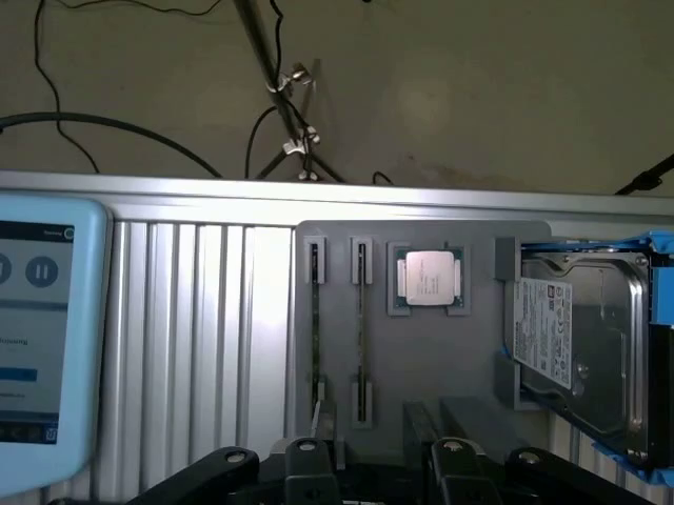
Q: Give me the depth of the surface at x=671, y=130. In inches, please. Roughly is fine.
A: Estimated at 47 in.
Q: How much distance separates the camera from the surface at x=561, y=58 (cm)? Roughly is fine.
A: The camera is 120 cm from the surface at x=561, y=58.
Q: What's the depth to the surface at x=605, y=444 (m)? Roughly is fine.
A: I'd estimate 0.21 m.
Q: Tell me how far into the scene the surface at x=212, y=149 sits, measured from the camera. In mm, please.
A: It's 1166 mm away.
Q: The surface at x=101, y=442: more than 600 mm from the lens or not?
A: nope
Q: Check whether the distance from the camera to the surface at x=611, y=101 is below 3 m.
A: yep
